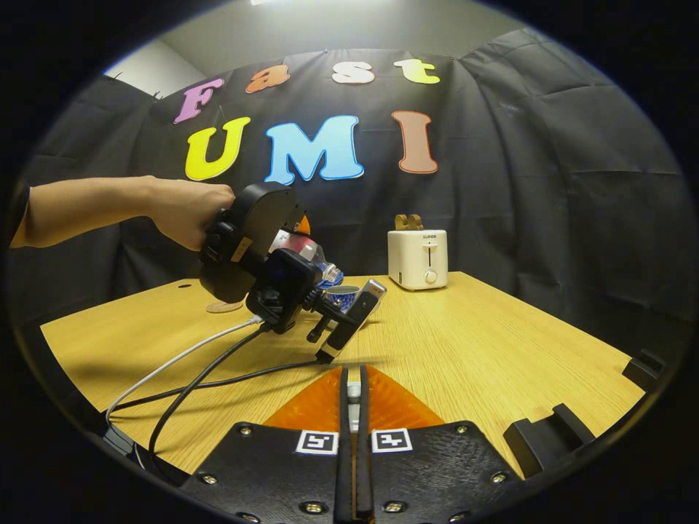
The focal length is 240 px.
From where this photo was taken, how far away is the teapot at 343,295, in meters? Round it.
0.35 meters
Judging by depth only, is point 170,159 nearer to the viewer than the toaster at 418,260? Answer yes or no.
no
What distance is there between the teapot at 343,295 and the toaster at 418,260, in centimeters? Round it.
26 centimeters
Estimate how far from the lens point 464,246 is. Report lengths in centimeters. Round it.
74 centimeters
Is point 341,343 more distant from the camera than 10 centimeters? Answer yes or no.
yes
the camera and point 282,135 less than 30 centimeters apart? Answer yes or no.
no
